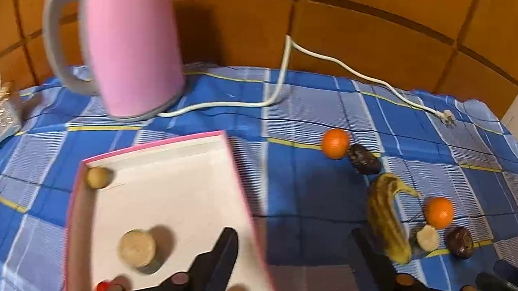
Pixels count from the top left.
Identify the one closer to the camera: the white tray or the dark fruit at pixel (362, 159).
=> The white tray
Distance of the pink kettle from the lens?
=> 7.5 inches
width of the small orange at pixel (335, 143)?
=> 1.4 inches
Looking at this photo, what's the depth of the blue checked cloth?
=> 10.1 inches
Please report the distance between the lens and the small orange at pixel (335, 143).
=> 11.3 inches
